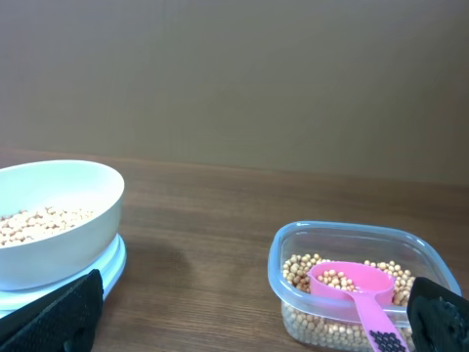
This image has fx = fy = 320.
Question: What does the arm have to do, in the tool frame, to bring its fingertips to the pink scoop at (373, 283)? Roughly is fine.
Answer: 11 cm right, then 15 cm down, then 16 cm forward

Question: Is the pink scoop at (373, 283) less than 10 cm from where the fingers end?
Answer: no

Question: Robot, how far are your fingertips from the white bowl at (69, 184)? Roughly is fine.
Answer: 36 cm

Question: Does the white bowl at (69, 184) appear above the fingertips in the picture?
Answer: yes

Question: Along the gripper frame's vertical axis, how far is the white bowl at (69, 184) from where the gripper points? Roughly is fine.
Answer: 9 cm down

